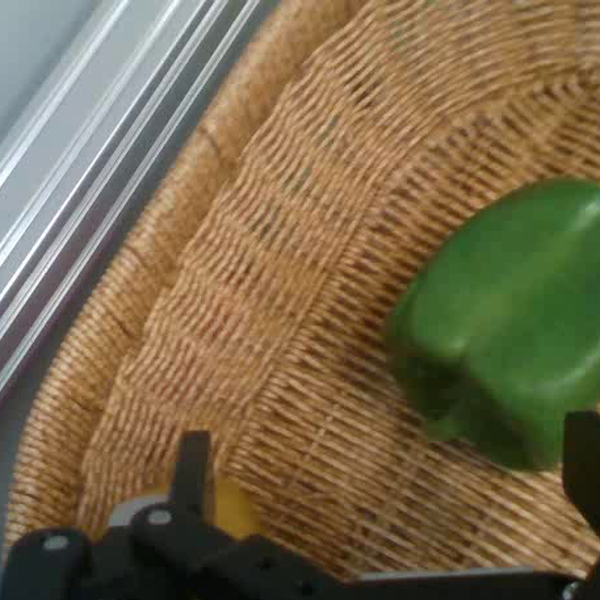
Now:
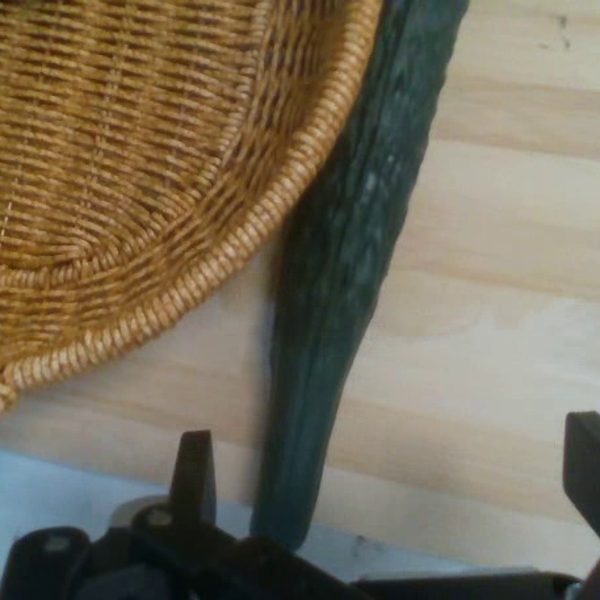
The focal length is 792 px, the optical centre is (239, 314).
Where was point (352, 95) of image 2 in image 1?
out of view
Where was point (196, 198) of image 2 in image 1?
out of view
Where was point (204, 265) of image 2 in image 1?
out of view
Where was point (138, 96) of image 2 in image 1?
out of view
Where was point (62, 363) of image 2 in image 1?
out of view
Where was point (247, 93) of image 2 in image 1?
out of view
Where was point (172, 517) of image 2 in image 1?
on the gripper
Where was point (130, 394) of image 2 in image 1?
out of view
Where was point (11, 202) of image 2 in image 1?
out of view
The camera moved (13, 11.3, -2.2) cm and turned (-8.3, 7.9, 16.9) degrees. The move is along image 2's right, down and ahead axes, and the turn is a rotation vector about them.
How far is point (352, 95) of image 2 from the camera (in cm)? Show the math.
Match in image 1: out of view, so can't triangulate
Estimated depth: about 21.4 cm
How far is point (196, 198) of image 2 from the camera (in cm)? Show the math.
Match in image 1: out of view, so can't triangulate
Estimated depth: about 28.8 cm
